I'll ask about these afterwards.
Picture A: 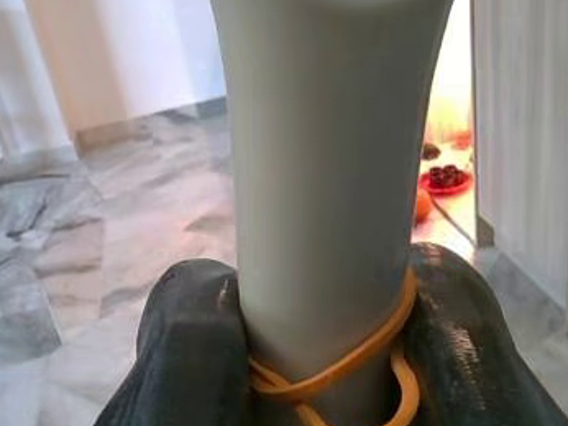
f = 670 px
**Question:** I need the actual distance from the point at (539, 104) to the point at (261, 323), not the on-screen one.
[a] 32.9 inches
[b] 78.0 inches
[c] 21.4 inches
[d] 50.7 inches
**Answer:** d

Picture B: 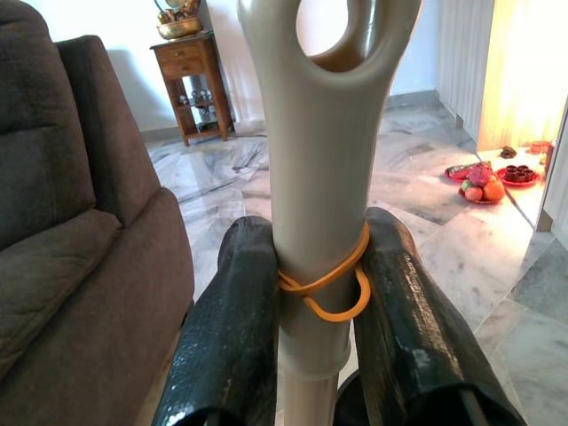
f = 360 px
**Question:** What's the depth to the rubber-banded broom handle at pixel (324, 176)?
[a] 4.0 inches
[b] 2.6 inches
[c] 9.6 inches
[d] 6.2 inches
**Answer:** b

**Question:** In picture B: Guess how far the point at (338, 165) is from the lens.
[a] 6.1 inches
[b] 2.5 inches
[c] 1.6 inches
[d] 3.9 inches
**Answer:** b

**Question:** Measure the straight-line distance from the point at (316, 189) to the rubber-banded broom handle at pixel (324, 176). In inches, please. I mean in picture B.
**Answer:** 0.1 inches

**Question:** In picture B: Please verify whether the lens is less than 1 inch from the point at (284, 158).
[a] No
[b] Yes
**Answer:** a

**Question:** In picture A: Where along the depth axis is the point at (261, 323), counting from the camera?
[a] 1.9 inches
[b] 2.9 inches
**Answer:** b

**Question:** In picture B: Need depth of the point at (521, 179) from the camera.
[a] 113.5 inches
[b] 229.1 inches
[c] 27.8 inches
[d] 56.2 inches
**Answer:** d

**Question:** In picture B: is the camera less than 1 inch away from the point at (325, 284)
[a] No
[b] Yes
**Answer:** a

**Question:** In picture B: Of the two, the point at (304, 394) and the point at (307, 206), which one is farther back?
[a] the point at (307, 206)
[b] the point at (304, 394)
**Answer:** b

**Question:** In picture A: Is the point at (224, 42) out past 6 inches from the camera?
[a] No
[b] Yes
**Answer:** a

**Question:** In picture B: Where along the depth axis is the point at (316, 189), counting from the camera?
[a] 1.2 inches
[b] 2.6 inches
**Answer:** b

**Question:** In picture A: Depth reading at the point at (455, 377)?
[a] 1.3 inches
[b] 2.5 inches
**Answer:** b

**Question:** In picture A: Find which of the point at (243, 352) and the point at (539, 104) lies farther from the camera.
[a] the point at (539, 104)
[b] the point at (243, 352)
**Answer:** a

